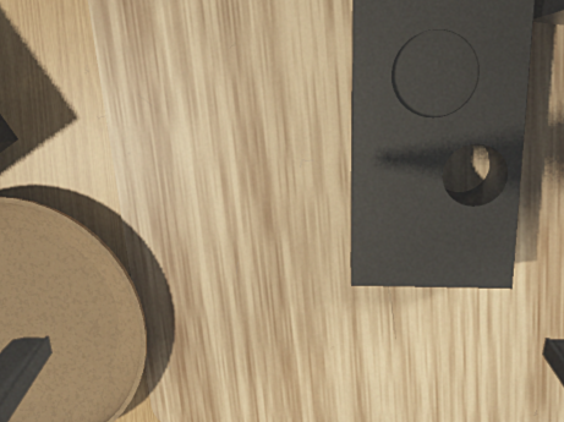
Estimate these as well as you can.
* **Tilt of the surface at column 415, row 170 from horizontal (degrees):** 0
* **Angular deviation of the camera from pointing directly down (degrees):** 15
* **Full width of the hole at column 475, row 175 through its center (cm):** 2.8
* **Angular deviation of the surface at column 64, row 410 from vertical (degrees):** 65
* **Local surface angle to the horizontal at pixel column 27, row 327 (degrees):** 0
